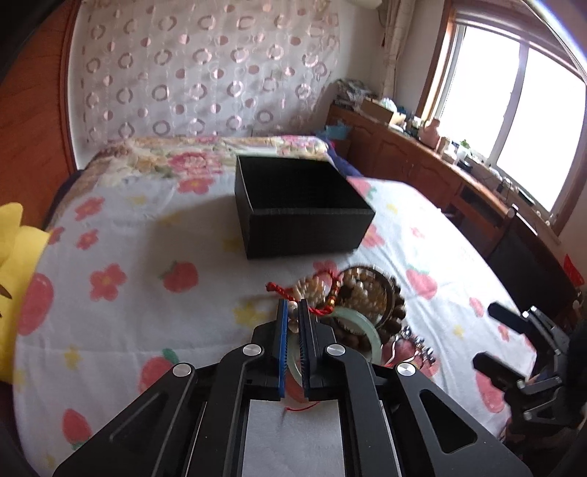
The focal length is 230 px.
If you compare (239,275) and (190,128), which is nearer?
(239,275)

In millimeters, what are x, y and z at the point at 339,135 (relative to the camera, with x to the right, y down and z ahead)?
(394, -976, 1737)

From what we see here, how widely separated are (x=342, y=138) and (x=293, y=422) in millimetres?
2010

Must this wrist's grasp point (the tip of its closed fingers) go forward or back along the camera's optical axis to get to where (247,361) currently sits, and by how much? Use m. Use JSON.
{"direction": "back", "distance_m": 0.057}

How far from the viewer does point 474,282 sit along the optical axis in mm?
267

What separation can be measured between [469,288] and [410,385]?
292 mm

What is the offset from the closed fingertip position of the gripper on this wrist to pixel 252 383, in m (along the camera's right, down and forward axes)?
(-0.014, 0.011, -0.063)

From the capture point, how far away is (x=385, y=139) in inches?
58.16

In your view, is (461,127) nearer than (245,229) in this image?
No

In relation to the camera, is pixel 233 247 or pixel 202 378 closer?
pixel 202 378

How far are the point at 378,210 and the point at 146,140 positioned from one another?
1267mm

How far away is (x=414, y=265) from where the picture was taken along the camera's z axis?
10.31 inches

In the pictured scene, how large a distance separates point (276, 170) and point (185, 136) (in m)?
1.868

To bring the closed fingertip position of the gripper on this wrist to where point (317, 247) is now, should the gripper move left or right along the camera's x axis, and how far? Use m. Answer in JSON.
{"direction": "right", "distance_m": 0.024}

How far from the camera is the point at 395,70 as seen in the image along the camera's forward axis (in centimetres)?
145.6

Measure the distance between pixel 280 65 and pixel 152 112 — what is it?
3.791 feet

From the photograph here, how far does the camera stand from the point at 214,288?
0.607 ft

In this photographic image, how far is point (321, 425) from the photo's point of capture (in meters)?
0.121

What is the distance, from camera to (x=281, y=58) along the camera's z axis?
142.0 centimetres

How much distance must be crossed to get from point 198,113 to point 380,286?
200.7 centimetres

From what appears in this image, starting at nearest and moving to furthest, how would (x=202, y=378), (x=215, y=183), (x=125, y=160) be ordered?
(x=202, y=378) < (x=215, y=183) < (x=125, y=160)

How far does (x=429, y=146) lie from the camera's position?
1356 mm

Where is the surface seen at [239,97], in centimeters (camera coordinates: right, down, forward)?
(-46.4, -131.3, 158.7)

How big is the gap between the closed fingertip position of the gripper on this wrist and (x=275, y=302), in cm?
6.1

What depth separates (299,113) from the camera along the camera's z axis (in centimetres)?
186.2

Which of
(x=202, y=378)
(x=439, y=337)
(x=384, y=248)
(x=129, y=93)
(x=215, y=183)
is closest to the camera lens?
(x=202, y=378)

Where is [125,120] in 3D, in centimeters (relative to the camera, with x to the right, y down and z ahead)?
(-140.5, -108.1, 125.9)
